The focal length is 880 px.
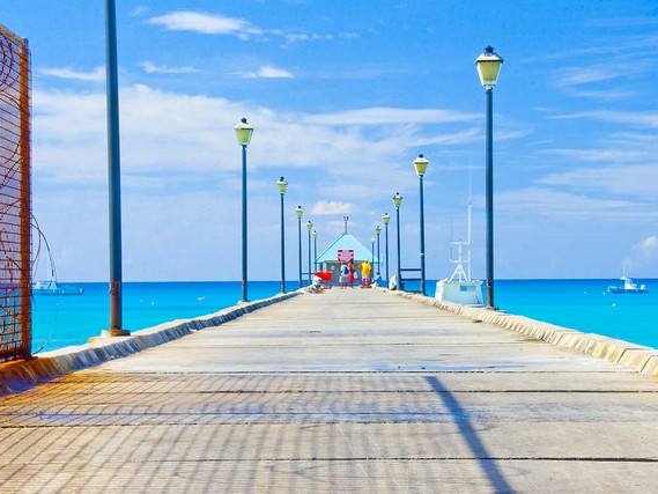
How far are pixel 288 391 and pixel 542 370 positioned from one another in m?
2.95

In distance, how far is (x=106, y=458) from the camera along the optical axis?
17.1 feet

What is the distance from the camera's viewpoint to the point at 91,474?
487 centimetres

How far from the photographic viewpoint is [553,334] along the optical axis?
12.6 metres

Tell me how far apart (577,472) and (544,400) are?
241cm

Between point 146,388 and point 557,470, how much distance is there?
440cm

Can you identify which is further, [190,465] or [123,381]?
[123,381]

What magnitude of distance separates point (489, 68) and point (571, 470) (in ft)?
49.1

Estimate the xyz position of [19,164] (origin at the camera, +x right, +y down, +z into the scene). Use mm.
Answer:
(-2879, -763, 8267)

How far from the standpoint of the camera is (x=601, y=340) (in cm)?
1081

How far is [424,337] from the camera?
47.1 feet

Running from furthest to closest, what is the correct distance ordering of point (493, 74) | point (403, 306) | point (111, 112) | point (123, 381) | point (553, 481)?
point (403, 306) > point (493, 74) > point (111, 112) > point (123, 381) > point (553, 481)

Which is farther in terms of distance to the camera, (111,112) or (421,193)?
(421,193)

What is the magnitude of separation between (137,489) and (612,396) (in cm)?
436

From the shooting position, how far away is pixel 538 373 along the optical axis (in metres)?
9.04

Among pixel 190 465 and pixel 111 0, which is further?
pixel 111 0

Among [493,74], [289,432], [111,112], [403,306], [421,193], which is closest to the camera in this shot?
[289,432]

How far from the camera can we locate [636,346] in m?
10.0

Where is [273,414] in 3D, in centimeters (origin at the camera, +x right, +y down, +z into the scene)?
(-41, 125, 659)

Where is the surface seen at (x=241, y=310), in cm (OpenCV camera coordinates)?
(-230, 166, 2318)

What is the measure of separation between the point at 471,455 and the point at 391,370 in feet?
13.8

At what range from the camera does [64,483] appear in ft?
15.4

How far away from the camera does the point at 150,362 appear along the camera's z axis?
34.2ft
